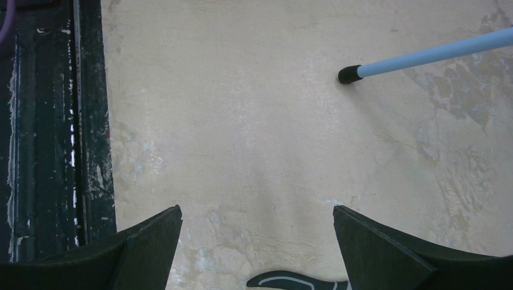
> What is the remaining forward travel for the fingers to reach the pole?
11.6 cm
